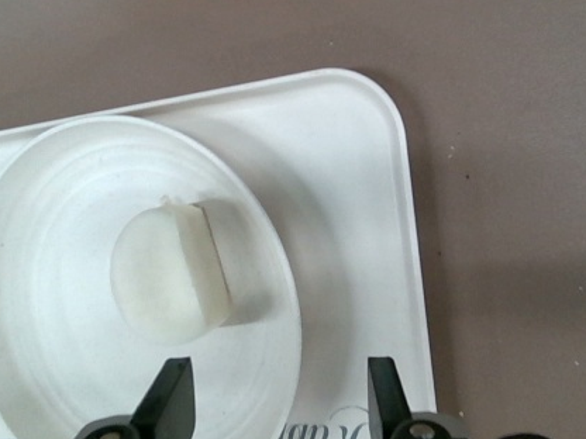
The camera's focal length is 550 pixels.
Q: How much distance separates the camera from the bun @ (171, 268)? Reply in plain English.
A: 24.6 cm.
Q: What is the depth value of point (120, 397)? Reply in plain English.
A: Approximately 30.9 cm.
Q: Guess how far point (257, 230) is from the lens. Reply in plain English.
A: Roughly 26.5 cm.
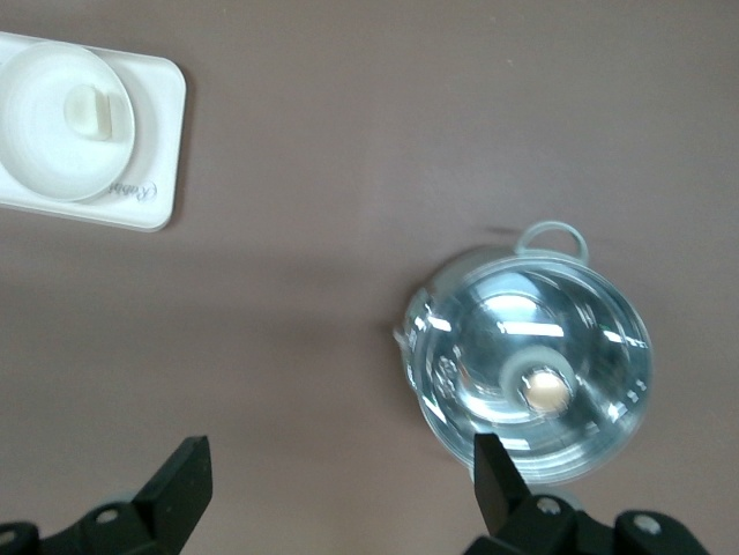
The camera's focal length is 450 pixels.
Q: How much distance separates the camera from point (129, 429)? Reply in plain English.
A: 64.2 cm.
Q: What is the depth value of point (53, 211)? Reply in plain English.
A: Approximately 60.6 cm.
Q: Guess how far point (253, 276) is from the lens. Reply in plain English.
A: Roughly 60.3 cm.
